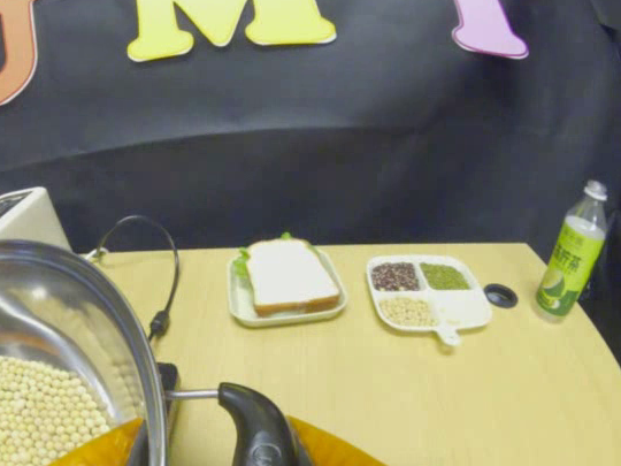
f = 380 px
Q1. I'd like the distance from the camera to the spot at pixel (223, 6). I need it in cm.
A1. 51.4 cm

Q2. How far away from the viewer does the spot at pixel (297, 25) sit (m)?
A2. 0.545 m

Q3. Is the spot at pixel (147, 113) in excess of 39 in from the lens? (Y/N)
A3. N

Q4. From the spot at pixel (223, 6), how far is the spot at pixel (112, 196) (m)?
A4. 0.455 m

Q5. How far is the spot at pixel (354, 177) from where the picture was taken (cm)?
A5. 67.8 cm

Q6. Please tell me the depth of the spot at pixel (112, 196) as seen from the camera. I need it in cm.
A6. 62.2 cm

